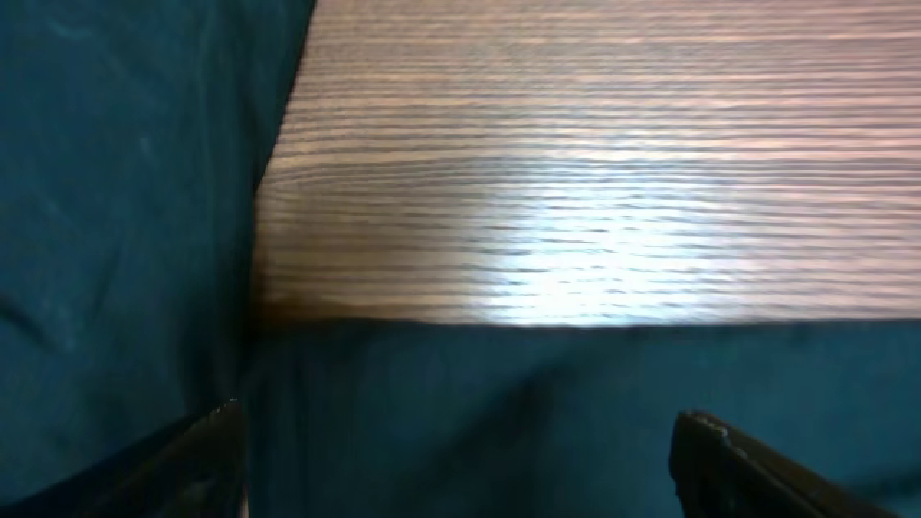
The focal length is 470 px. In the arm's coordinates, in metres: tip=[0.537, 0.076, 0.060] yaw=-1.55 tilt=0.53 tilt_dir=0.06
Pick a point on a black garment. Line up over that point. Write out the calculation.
Black garment: pixel (420, 419)
Spot straight below the gripper: (462, 374)
Gap right in the picture ≈ -0.014 m
Gap up in the picture ≈ -0.016 m
Picture right, in the arm's axes = (cos(yaw), sin(yaw)) = (cos(-1.55), sin(-1.55)) = (0.021, -1.000)
Picture up, in the arm's axes = (-sin(yaw), cos(yaw)) = (1.000, 0.021)
Move = gap right · picture right + gap up · picture up = -0.014 · (0.021, -1.000) + (-0.016) · (1.000, 0.021) = (-0.016, 0.014) m
New position = tip + move = (0.537, 0.076) + (-0.016, 0.014) = (0.521, 0.090) m
Length of the move = √((-0.016)² + 0.014²) = 0.021 m
Lined up before the move (within 0.02 m)? 0.021 ≥ 0.02, so no
